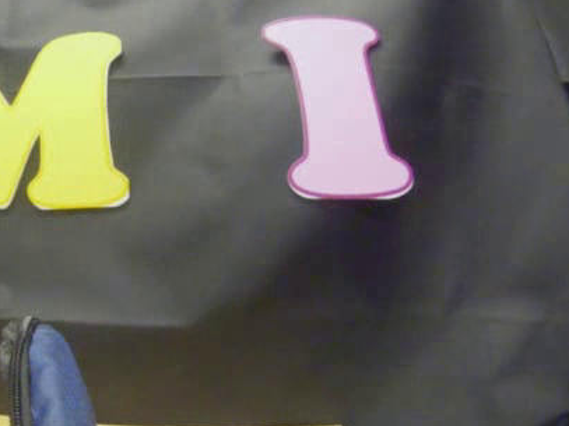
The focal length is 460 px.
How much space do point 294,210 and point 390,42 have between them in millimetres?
326

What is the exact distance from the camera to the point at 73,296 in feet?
1.818

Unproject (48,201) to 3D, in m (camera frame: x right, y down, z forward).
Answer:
(-0.314, -0.027, 0.570)

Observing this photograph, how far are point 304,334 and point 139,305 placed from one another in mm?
227

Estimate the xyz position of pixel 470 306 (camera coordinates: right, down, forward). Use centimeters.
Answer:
(28.4, 12.5, 63.0)

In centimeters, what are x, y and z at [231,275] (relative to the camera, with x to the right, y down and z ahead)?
(-6.8, 9.0, 58.3)

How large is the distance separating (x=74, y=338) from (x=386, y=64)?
619mm

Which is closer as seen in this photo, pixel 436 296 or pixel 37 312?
pixel 37 312

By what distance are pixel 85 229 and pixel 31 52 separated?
336mm

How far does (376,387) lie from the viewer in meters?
0.627

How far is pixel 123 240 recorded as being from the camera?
573 millimetres

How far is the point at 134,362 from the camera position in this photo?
564 millimetres

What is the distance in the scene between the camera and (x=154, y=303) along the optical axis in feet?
1.861

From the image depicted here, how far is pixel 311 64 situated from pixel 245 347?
442 millimetres

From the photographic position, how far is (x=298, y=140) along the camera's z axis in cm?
60.4

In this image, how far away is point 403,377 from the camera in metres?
0.627

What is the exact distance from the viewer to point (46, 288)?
0.551 metres

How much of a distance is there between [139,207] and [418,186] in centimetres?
37.9

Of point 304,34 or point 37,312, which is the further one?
point 304,34

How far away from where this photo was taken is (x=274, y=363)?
1.976 ft
